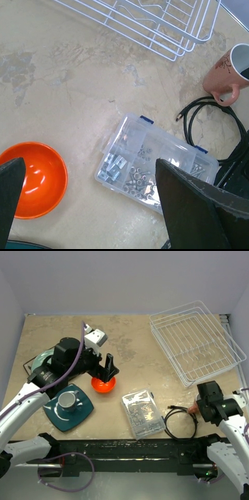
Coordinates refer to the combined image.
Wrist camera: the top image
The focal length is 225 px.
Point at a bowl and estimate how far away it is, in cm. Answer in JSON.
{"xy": [38, 176], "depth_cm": 36.2}
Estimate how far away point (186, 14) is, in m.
0.547
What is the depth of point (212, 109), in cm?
49.7
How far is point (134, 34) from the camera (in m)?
0.507
